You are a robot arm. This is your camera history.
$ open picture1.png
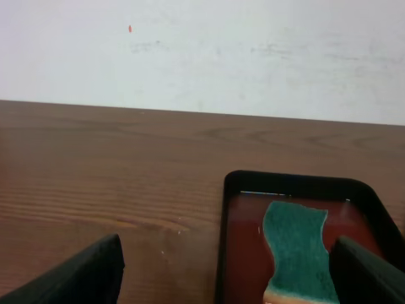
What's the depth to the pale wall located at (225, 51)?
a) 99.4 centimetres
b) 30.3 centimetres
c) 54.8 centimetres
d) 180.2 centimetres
c
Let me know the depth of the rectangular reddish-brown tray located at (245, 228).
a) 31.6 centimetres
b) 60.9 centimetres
a
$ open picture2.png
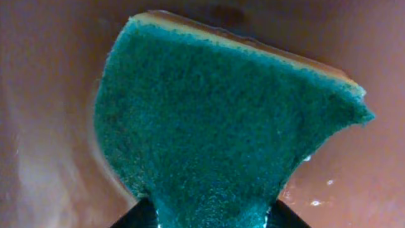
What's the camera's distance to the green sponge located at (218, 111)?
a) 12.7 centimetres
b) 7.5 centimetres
b
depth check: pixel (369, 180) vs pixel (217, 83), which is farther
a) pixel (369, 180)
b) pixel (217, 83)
a
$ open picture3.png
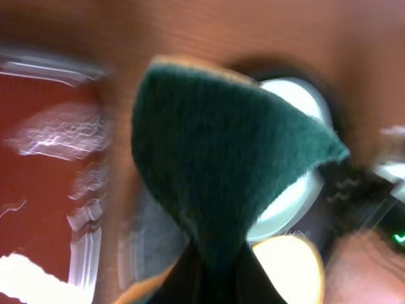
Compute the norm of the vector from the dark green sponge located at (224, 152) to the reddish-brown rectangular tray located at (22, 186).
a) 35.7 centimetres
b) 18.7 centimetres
b
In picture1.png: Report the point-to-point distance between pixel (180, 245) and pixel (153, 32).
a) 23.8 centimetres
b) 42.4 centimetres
b
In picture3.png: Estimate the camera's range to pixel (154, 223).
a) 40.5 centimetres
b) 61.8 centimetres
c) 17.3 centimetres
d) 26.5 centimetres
d
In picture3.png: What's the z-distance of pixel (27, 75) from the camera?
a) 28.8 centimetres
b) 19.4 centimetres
b
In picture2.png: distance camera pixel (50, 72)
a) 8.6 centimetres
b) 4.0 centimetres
a
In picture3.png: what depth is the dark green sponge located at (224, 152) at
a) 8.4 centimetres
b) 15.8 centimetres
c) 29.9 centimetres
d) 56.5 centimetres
a
